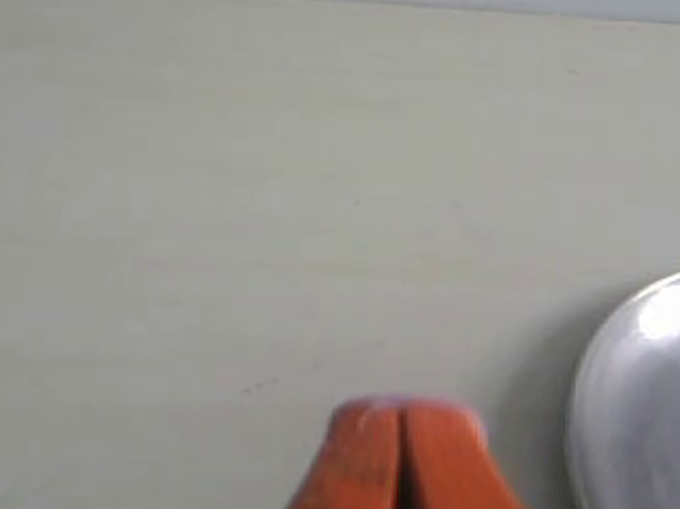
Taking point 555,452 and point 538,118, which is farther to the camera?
point 538,118

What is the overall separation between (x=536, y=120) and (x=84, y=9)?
0.917ft

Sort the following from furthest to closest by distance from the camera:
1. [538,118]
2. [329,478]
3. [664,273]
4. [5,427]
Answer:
[538,118] → [664,273] → [5,427] → [329,478]

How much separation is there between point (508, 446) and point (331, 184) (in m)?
0.18

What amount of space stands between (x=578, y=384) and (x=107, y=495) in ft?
0.54

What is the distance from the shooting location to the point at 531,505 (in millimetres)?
350

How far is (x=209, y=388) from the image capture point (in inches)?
15.19

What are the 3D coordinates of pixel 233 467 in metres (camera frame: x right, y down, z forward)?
(-0.035, 0.071, 0.356)

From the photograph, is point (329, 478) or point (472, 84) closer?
point (329, 478)

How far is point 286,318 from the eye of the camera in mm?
420

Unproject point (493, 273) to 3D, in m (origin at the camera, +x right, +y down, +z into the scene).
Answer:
(0.067, 0.008, 0.452)

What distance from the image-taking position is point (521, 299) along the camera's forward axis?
44.0cm

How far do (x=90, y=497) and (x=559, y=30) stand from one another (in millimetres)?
455

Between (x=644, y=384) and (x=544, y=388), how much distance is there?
3.7 centimetres

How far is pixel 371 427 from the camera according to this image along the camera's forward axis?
11.1 centimetres

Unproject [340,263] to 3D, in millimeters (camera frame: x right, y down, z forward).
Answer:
(0, 4, 452)

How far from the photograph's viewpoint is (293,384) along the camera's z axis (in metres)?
0.39

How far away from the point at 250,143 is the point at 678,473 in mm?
265

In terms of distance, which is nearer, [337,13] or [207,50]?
[207,50]

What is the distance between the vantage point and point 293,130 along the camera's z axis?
0.54 m

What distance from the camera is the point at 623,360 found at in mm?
395

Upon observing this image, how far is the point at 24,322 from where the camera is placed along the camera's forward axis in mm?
409

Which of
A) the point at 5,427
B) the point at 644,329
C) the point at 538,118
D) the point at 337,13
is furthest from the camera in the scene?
the point at 337,13
